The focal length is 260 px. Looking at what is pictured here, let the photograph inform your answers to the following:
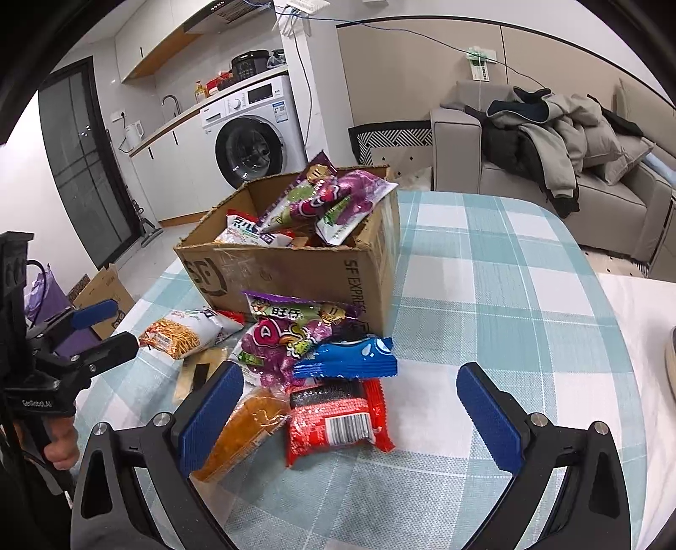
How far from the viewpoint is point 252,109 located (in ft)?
3.733

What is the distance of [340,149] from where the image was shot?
1465mm

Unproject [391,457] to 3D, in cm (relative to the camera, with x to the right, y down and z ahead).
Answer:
(2.7, 10.9, 14.5)

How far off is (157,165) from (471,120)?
236.6cm

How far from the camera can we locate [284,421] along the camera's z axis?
153 millimetres

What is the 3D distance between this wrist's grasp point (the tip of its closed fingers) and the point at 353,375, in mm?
28

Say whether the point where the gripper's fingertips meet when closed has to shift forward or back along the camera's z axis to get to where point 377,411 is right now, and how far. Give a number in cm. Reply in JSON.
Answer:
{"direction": "forward", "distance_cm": 2.5}

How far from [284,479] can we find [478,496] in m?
0.130

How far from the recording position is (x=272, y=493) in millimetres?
133

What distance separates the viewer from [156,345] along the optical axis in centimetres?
18.4

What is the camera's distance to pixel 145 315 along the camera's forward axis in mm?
294

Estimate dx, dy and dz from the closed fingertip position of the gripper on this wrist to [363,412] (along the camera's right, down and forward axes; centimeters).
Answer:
(0.7, 3.7, 2.0)

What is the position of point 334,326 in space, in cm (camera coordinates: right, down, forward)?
(-1.1, 2.4, 18.5)

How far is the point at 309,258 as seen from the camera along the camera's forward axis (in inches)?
6.57

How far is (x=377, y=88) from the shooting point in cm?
138.3

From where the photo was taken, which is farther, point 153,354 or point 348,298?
point 153,354

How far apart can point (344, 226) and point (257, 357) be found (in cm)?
12.1

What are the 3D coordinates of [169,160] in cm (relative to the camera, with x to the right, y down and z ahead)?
(-149.0, -109.5, 154.3)

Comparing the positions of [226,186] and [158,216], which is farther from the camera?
[158,216]

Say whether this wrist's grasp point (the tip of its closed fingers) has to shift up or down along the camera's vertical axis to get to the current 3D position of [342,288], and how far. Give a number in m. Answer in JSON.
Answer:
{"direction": "up", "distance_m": 0.040}

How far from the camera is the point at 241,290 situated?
216mm

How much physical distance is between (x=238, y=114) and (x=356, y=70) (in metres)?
0.879

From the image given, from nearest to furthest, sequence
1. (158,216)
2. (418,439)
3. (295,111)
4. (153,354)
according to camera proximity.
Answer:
(418,439)
(153,354)
(295,111)
(158,216)

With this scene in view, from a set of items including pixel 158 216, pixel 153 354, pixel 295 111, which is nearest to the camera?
pixel 153 354

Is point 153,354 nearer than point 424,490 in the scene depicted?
No

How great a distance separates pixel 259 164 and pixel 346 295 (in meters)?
1.600

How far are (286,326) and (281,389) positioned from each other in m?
0.051
